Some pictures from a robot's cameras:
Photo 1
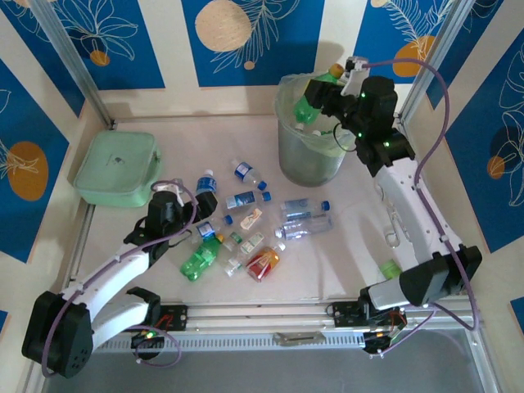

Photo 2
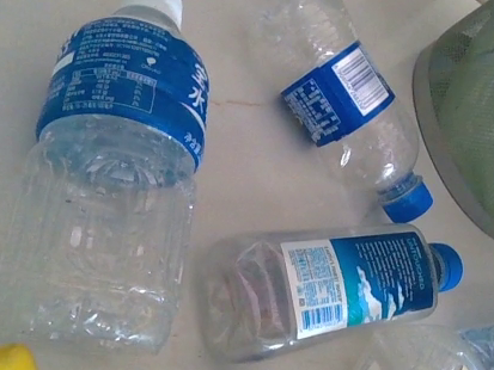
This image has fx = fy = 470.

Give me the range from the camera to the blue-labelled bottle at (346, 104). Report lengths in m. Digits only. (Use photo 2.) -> 0.265
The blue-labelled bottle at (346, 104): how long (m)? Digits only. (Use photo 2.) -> 0.152
